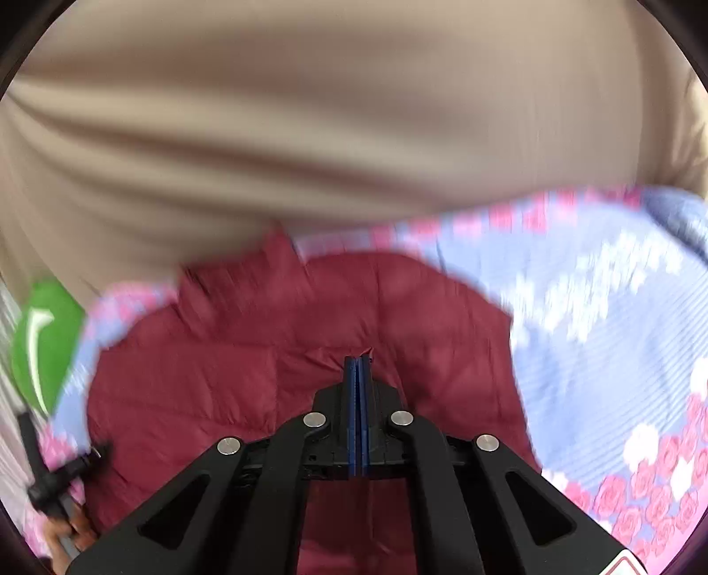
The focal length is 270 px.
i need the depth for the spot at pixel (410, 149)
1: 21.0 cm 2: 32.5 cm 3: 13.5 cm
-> 1: 21.0 cm
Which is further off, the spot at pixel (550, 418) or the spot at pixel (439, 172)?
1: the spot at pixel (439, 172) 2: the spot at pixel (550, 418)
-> 1: the spot at pixel (439, 172)
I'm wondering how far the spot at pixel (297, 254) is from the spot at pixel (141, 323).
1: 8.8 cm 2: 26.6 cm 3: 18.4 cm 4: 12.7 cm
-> 2: 26.6 cm
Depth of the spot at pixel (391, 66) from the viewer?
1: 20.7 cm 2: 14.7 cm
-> 2: 14.7 cm
